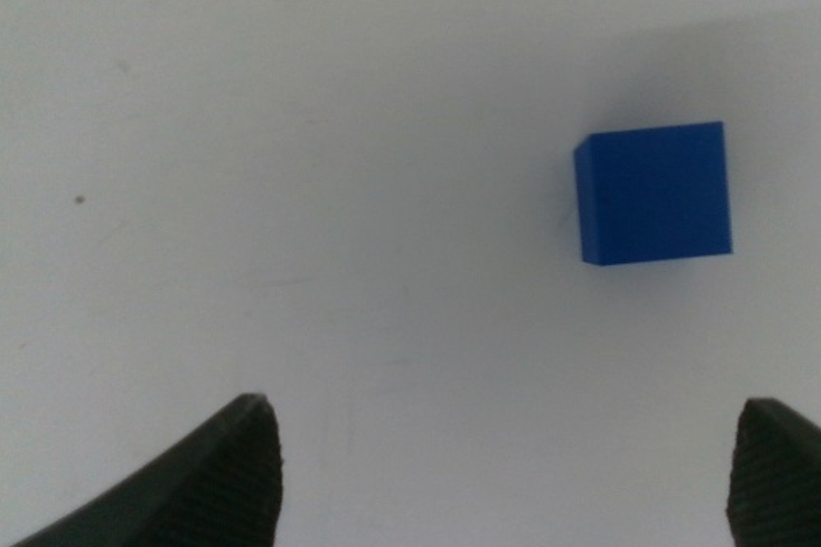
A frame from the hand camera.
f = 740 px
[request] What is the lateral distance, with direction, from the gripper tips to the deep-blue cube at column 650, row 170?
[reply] To be in line with the deep-blue cube at column 650, row 170, the fingertips should slide 5.8cm right.
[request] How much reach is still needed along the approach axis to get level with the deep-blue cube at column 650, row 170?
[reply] To be level with the deep-blue cube at column 650, row 170, the gripper must still advance 16.2cm.
